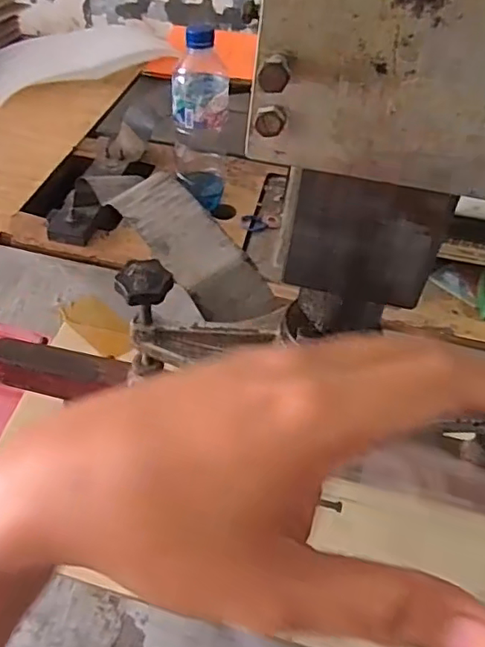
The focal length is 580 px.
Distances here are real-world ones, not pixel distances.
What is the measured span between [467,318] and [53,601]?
0.481 meters

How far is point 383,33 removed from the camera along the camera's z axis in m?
0.204

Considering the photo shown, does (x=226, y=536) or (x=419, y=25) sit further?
(x=419, y=25)

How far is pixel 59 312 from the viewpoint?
0.596 m

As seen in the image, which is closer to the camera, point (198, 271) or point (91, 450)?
point (91, 450)

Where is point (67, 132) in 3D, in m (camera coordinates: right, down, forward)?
(-0.279, -0.303, 0.872)

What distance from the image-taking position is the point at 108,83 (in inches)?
38.56

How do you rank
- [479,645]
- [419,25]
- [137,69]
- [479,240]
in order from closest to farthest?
[479,645] → [419,25] → [479,240] → [137,69]

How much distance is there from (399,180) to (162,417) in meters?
0.143

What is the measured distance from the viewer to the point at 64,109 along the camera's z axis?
2.993 feet

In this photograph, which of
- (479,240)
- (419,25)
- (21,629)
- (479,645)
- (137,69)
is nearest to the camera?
(479,645)

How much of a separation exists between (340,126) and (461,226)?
0.383 metres

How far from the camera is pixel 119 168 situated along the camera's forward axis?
2.513ft

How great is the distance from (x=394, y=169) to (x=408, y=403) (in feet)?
0.357

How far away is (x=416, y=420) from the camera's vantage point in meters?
0.182

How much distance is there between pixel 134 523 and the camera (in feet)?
0.577

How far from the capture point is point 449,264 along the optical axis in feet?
2.317

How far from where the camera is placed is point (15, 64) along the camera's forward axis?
3.372 ft

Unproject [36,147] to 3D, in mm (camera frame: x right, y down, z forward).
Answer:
(-313, -266, 830)

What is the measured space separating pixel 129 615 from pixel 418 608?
0.295 meters

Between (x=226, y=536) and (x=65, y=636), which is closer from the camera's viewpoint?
(x=226, y=536)

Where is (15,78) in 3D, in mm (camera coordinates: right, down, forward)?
(-408, -439, 966)
